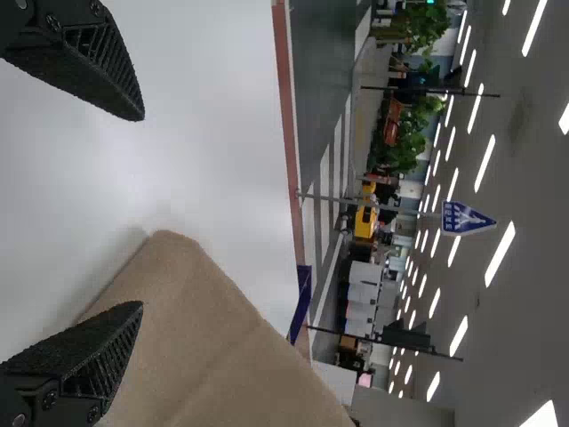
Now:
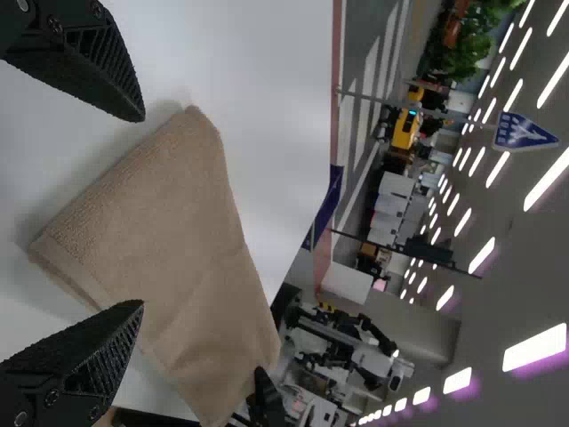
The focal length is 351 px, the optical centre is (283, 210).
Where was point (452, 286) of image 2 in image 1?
[437, 373]
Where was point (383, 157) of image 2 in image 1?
[349, 247]
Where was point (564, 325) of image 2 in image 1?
[550, 402]
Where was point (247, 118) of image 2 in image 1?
[229, 265]
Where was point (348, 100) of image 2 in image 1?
[309, 202]
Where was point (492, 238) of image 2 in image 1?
[465, 317]
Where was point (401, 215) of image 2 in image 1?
[374, 302]
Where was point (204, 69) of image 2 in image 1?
[199, 243]
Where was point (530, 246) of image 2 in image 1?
[500, 321]
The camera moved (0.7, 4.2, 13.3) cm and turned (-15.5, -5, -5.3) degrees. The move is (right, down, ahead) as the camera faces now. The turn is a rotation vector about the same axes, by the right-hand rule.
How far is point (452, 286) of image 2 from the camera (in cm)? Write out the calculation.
Match in image 1: (437, 373)
Lens distortion: small
Without the rotation = (437, 373) rotated by (15.5, 5, 5.3) degrees = (449, 286)
Shift in x = 449 - 452 = -3 px, too small to triangulate
Depth by eye ≈ 770.9 cm
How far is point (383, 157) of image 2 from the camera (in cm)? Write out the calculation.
Match in image 1: (349, 247)
Lens distortion: small
Without the rotation = (349, 247) rotated by (15.5, 5, 5.3) degrees = (383, 159)
Shift in y = 159 - 157 = 2 px, too small to triangulate
Depth by eye ≈ 934.6 cm
